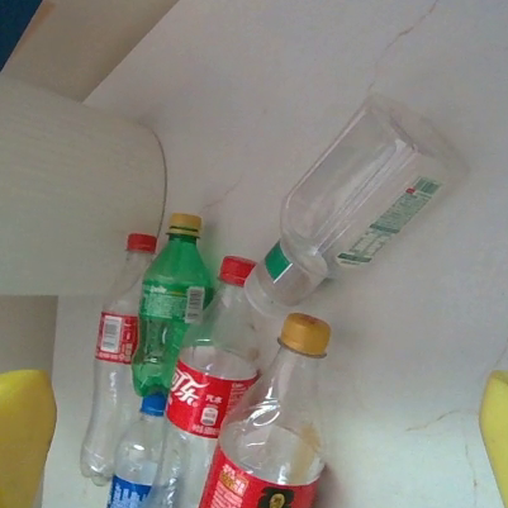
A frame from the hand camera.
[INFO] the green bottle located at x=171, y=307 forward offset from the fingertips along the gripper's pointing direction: 0.275 m.
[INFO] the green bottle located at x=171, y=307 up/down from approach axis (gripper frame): 0.186 m down.
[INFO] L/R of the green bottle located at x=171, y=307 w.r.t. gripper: Left.
